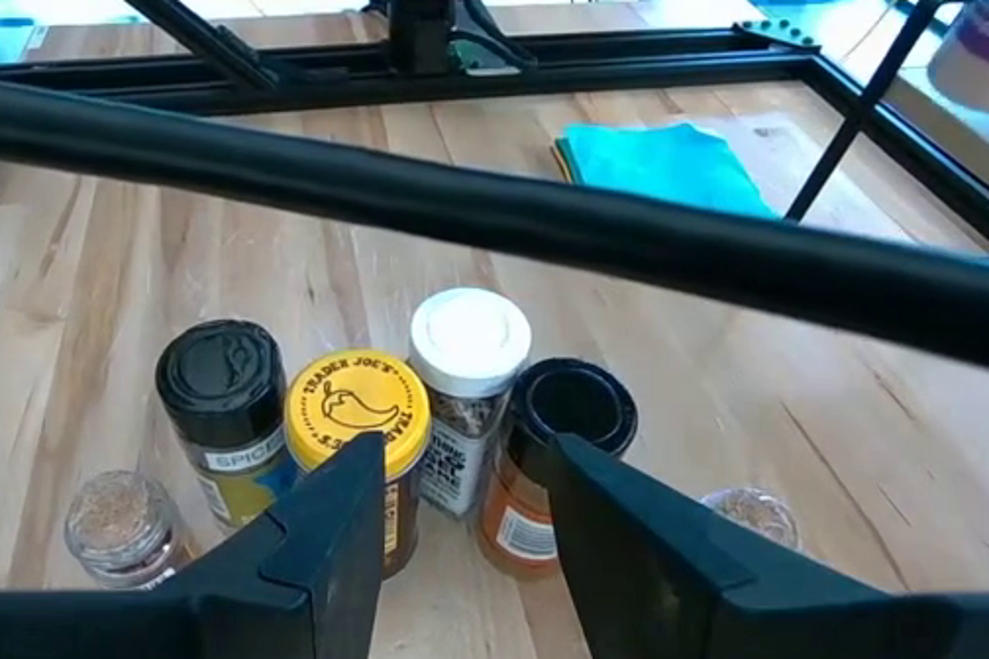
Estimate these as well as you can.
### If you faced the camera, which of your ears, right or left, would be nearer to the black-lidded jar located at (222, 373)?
Right

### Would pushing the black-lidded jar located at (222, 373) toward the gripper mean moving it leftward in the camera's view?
No

